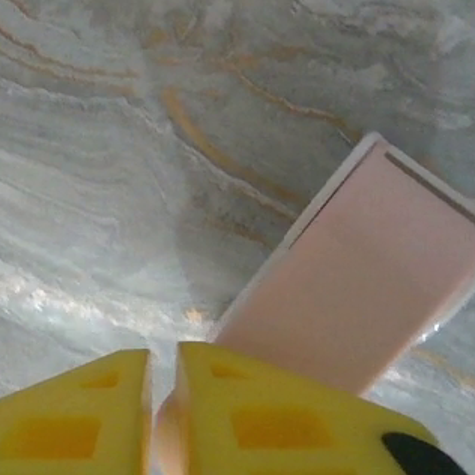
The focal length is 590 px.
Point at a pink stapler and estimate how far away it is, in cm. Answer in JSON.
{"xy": [361, 271], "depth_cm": 8.7}
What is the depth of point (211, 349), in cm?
8.7
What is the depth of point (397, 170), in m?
0.088
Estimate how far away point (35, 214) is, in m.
0.138
